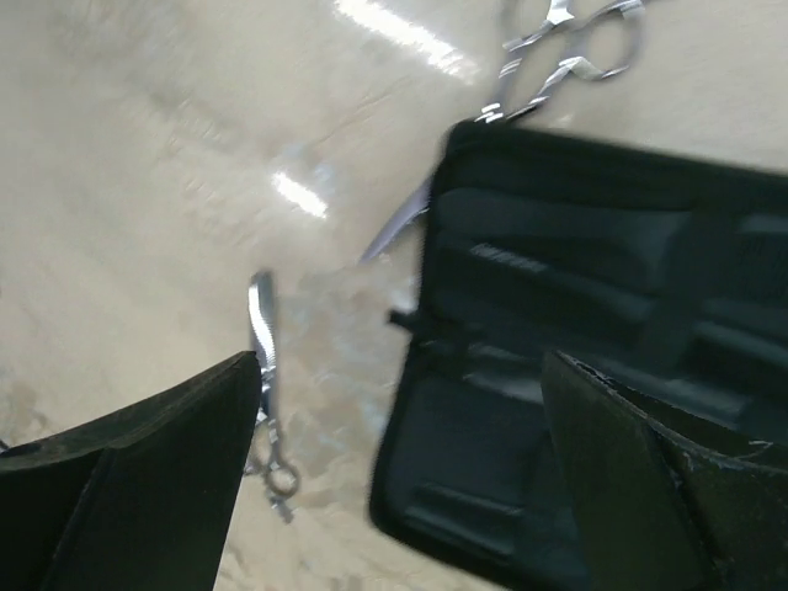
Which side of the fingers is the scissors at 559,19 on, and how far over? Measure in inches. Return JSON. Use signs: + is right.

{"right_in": 2.5}

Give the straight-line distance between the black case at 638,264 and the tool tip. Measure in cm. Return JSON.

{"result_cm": 10.9}

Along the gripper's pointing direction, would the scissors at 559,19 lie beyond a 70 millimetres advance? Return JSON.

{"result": true}

